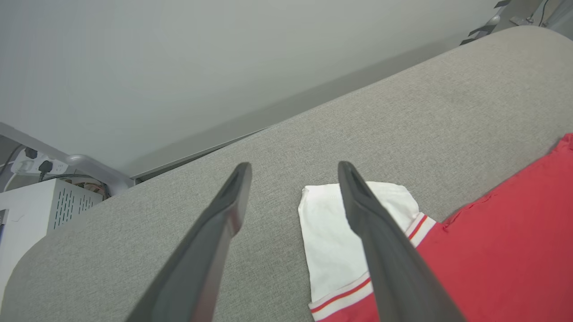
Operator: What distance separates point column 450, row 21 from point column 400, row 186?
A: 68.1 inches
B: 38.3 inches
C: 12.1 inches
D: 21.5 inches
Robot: D: 21.5 inches
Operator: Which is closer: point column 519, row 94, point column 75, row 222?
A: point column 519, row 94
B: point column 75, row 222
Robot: B: point column 75, row 222
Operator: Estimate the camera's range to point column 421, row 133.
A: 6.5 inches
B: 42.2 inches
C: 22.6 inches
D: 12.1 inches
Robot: D: 12.1 inches
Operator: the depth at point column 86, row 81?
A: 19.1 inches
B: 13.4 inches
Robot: B: 13.4 inches
